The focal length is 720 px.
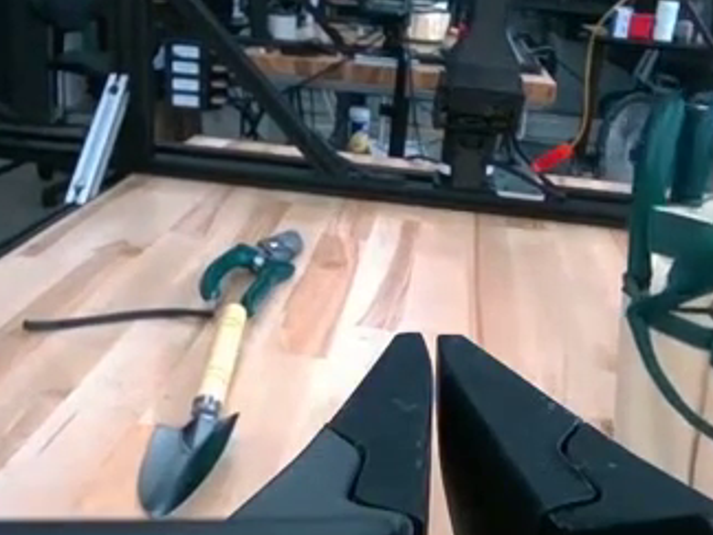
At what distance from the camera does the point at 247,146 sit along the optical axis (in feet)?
2.778

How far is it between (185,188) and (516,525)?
71.7 centimetres

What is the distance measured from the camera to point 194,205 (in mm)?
704

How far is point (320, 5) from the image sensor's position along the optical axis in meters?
2.015

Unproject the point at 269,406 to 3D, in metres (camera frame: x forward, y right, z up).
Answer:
(0.413, -0.049, -0.079)

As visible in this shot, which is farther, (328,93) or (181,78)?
(328,93)

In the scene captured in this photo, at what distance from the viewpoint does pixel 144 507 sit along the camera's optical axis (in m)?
0.332

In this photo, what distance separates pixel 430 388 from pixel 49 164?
817 mm

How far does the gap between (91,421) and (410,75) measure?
1405 mm

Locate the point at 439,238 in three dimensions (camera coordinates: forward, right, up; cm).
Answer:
(67.5, 7.8, 2.7)

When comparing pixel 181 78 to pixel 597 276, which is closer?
pixel 597 276

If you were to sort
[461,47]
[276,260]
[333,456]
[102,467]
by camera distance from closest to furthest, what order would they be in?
[333,456], [102,467], [276,260], [461,47]

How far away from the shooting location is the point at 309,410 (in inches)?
16.18

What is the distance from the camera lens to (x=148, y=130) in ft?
2.528

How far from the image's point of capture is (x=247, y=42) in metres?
1.841

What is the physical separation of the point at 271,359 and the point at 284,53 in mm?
1427

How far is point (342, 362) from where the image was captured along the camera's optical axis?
18.16 inches

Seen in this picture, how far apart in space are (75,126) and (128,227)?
24.3cm

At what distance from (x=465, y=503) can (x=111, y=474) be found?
11.94 inches

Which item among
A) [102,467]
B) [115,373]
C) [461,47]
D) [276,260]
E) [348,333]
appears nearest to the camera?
[102,467]

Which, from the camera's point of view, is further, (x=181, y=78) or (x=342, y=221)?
(x=181, y=78)

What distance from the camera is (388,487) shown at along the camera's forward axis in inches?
2.47

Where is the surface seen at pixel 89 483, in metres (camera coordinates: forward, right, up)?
(0.345, -0.127, -0.103)
